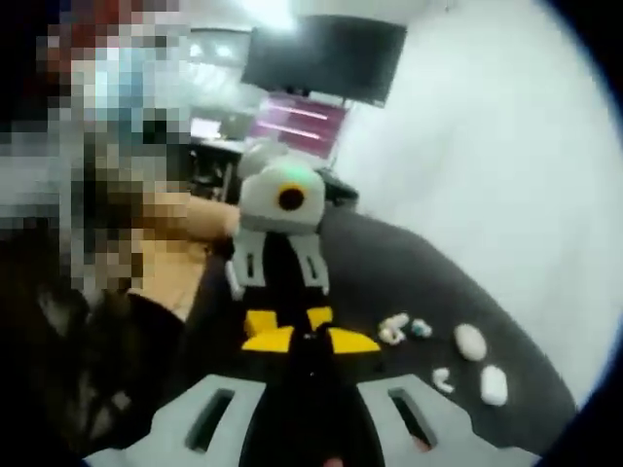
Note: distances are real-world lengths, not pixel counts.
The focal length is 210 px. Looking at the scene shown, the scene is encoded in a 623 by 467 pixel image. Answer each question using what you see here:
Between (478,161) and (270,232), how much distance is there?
757mm

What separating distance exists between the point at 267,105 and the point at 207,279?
2.608ft

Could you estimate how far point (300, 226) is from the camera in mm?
194

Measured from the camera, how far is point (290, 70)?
0.608 metres

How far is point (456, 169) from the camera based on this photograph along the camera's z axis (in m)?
0.627

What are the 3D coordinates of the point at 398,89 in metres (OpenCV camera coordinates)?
(0.568, -0.946, 1.020)

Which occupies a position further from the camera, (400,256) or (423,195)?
(423,195)

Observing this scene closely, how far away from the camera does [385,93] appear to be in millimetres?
505

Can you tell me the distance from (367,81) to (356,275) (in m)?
0.608

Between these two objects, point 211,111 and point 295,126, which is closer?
point 295,126

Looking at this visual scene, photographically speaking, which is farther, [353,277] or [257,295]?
[353,277]

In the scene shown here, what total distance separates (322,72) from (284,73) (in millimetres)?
163

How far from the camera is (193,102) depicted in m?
1.831

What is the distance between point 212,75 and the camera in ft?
5.802

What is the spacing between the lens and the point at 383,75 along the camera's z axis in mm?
484

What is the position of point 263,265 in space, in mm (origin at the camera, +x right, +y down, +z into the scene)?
(-41, 26, 171)

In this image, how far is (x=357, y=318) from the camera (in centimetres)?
21.4
